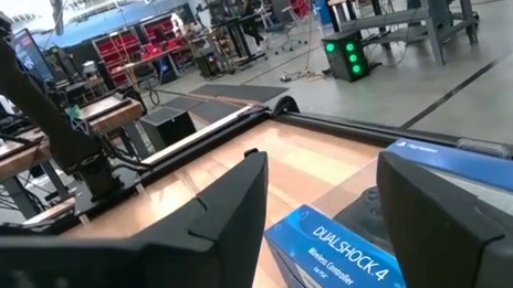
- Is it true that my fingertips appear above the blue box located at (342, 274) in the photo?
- Yes
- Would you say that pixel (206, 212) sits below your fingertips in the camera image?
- Yes
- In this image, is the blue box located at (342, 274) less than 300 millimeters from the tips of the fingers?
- Yes
